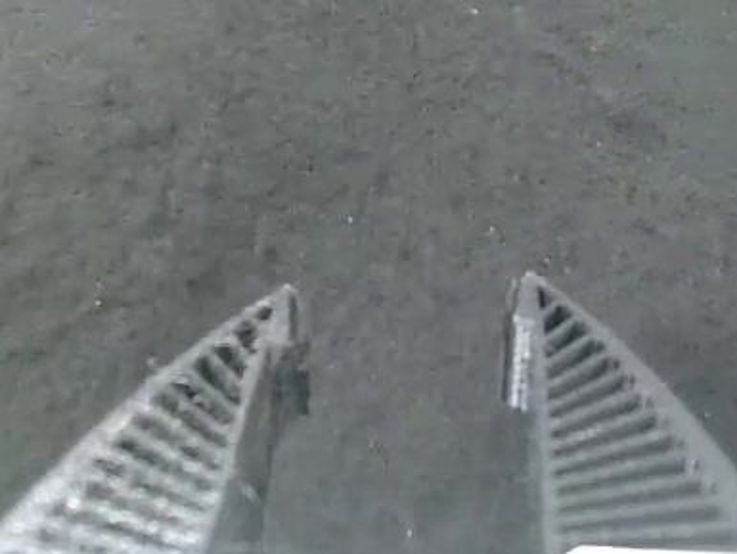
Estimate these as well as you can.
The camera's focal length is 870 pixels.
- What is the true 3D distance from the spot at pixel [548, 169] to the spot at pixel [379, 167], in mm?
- 39 mm
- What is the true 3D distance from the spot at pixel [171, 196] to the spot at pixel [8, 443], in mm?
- 62 mm
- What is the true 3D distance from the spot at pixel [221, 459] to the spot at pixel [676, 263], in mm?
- 121 mm
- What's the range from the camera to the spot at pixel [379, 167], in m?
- 0.200 m
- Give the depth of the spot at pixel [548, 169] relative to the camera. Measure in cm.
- 19.7 cm
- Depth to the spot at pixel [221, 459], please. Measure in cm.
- 10.0 cm
